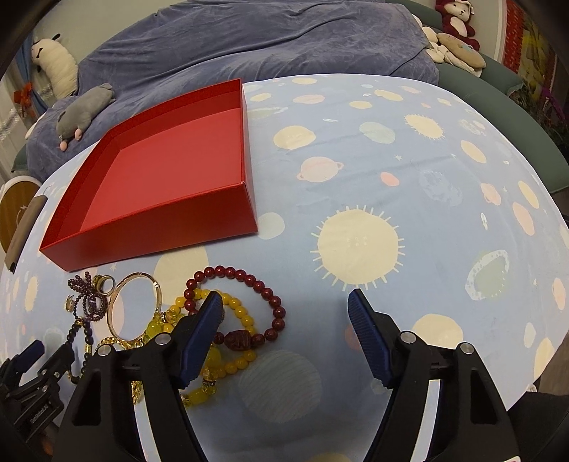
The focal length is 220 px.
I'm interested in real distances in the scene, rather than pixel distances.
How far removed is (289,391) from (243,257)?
96 mm

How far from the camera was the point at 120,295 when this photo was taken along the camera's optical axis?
0.14 m

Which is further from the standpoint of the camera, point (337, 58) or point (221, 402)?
point (337, 58)

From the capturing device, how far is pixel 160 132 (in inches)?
11.20

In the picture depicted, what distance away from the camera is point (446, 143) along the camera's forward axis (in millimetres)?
218

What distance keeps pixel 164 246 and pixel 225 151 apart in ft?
0.42

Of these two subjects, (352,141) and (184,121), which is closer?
(352,141)

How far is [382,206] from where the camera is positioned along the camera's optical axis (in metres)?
0.17

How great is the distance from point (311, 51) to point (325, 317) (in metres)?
1.00

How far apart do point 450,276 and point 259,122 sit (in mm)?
270

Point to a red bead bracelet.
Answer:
(249, 281)

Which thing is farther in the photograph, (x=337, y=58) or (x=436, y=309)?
(x=337, y=58)

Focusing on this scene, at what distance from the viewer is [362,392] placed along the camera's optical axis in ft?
0.33

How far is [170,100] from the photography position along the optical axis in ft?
0.81

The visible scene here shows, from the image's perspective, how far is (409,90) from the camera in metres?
0.32

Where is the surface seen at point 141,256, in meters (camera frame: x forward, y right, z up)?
(0.164, -0.126, -0.015)

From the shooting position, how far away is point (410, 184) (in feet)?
0.59

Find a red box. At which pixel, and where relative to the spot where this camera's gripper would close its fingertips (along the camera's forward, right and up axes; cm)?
[160, 220], offset (0.1, -8.5, 4.9)

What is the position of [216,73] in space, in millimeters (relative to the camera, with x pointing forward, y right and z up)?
(648, -270, 643)
